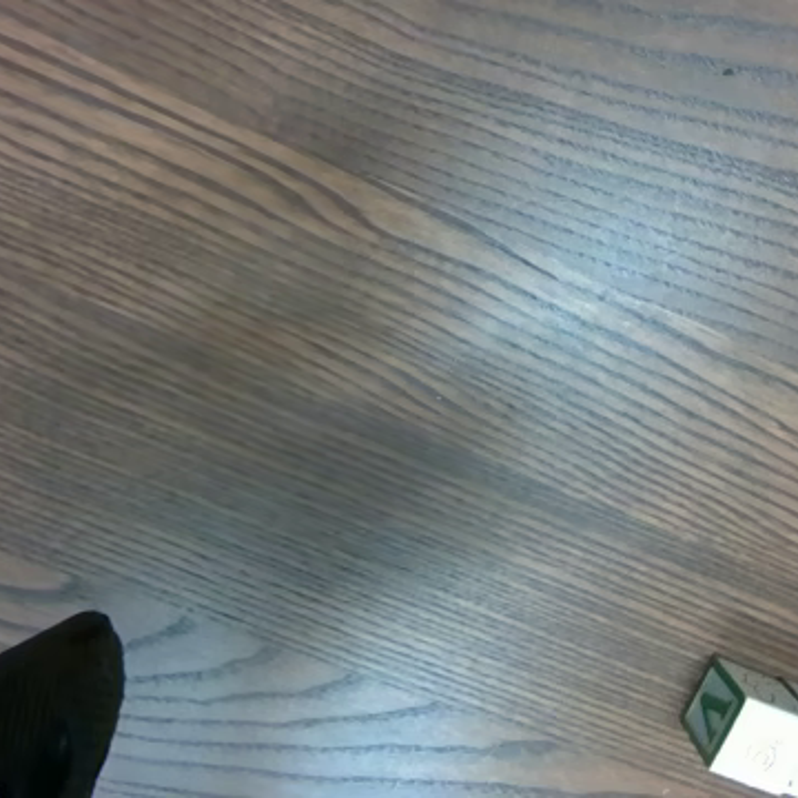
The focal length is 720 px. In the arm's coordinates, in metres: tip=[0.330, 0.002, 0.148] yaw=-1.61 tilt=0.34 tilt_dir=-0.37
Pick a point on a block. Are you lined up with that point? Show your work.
Block: at (748, 723)
Spot straight below the gripper: (435, 436)
Error right in the picture ≈ 0.105 m
Error up in the picture ≈ -0.096 m
Picture right, in the arm's axes = (cos(yaw), sin(yaw)) = (cos(-1.61), sin(-1.61)) = (-0.039, -0.999)
Picture up, in the arm's axes = (-sin(yaw), cos(yaw)) = (0.999, -0.039)
Move = error right × picture right + error up × picture up = 0.105 × (-0.039, -0.999) + (-0.096) × (0.999, -0.039) = (-0.100, -0.101) m
Target = tip + move = (0.330, 0.002) + (-0.100, -0.101) = (0.230, -0.099) m
Length of the move = √((-0.100)² + (-0.101)²) = 0.142 m
Lined up (within 0.02 m)? 0.142 ≥ 0.02, so no
